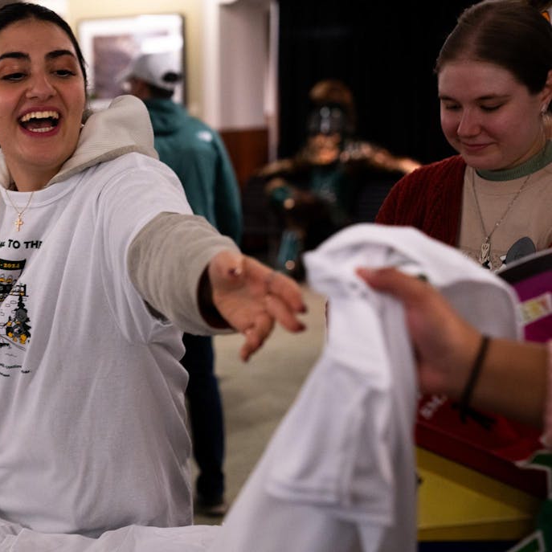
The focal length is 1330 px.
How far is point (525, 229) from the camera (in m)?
3.091
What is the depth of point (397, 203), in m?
3.260
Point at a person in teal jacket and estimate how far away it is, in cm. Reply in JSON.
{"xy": [226, 216], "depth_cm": 517.3}
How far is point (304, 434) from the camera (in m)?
2.431
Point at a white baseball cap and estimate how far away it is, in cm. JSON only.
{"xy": [155, 69], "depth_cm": 497.6}
